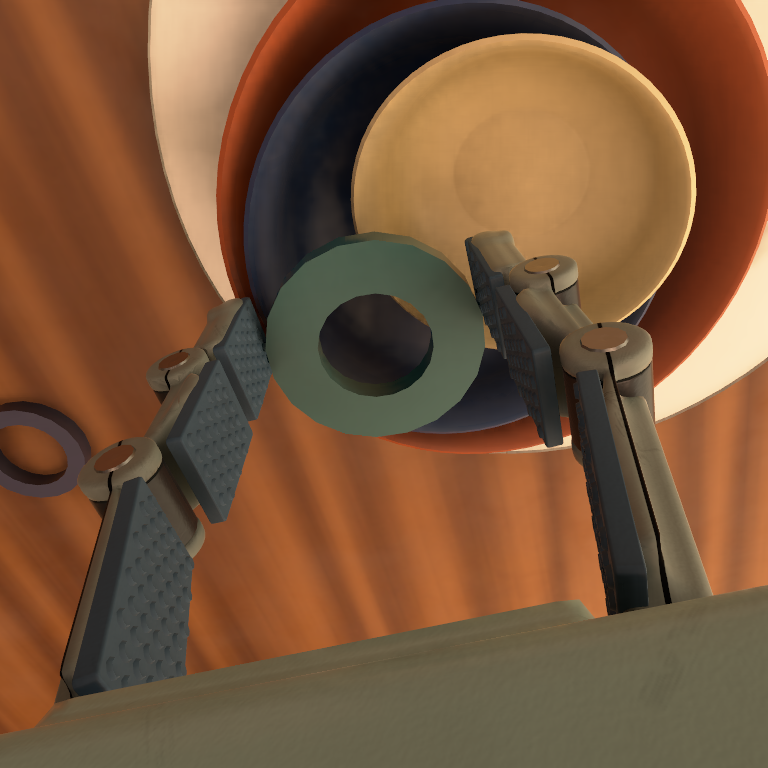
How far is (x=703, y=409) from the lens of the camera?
0.970ft

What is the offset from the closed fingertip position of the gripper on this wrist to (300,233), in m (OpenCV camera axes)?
(-0.024, -0.038, 0.042)

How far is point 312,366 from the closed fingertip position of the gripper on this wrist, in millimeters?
28

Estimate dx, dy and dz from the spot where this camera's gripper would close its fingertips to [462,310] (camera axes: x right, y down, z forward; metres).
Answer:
(0.029, -0.007, 0.011)

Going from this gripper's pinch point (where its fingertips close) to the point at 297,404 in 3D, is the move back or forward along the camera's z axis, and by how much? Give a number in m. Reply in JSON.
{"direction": "forward", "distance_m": 0.026}

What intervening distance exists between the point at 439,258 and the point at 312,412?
65mm

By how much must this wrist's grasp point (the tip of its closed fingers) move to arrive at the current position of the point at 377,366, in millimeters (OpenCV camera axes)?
(3, 8, 63)

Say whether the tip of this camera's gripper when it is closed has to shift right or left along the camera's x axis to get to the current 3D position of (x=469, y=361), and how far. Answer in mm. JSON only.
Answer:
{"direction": "right", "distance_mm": 32}

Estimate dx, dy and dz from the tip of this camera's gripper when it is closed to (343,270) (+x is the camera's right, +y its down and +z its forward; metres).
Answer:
(-0.007, -0.018, 0.003)

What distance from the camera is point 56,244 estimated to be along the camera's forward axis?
24.4 cm

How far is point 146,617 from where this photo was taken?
0.09m

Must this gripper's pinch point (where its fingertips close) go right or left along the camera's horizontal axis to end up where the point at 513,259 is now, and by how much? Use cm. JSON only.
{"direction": "right", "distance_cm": 3.8}

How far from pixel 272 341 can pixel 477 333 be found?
0.206ft

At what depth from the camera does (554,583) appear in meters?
0.36

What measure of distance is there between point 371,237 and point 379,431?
0.07 meters

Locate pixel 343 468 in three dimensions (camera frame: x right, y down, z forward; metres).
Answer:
(-0.021, 0.043, 0.307)

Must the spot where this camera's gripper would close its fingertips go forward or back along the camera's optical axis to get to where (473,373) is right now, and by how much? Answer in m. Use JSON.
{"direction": "forward", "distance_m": 0.023}

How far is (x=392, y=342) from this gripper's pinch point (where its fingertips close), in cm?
6.8

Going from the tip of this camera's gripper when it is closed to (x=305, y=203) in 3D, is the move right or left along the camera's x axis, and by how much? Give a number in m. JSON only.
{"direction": "left", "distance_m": 0.022}

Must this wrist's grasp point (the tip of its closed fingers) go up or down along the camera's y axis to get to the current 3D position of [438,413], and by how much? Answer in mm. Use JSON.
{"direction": "down", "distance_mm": 25}
